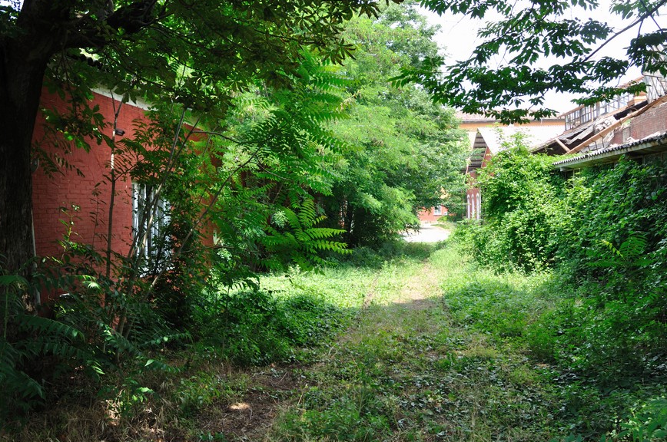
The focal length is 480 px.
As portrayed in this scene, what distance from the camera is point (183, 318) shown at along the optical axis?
21.0 feet

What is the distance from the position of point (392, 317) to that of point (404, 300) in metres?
1.95

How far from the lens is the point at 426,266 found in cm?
1622

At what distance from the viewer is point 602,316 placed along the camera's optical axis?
6.42 m

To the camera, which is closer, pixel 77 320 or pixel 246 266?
pixel 77 320

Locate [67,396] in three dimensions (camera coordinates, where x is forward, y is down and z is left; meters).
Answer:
(4.50, 1.66, 2.51)

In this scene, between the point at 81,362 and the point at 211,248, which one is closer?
the point at 81,362

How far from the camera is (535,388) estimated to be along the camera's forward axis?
5251mm

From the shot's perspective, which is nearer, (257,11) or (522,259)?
(257,11)

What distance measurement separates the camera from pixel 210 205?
6032mm

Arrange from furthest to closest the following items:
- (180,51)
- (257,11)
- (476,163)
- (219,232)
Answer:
(476,163), (219,232), (180,51), (257,11)

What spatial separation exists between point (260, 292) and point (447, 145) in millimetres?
19076

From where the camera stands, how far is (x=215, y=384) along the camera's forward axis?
5.24 meters

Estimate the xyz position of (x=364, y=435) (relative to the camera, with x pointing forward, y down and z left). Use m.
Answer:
(4.16, 1.83, -0.26)

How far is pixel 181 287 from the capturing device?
6.27 metres

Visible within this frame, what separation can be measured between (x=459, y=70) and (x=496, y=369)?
385 centimetres

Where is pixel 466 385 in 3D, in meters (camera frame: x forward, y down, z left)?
(5.42, 1.82, -1.47)

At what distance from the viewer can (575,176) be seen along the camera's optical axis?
42.1 feet

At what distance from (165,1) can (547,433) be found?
16.0 ft

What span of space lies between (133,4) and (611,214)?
948cm

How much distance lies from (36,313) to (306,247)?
3363 mm

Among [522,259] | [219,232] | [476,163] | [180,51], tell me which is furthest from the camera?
[476,163]

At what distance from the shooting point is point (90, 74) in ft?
15.7
